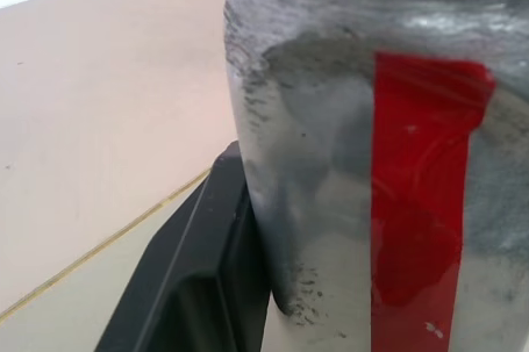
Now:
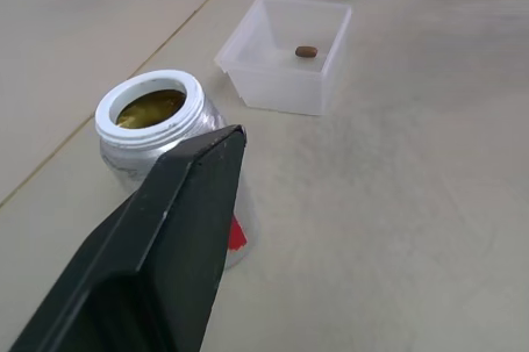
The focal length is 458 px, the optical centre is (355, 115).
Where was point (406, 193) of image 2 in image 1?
out of view
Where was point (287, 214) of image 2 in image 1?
out of view
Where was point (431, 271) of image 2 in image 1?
out of view
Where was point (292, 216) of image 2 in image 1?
out of view
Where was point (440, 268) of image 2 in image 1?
out of view
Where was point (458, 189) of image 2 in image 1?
out of view
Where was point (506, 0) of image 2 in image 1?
out of view
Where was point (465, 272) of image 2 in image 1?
out of view
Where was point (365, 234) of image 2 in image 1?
out of view
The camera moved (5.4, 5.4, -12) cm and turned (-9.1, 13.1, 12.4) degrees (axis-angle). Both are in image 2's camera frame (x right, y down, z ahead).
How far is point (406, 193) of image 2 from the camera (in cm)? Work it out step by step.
Same point in image 1: out of view, so can't triangulate
Depth: about 27.6 cm
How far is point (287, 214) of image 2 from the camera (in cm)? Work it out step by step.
Same point in image 1: out of view, so can't triangulate
Depth: about 26.8 cm
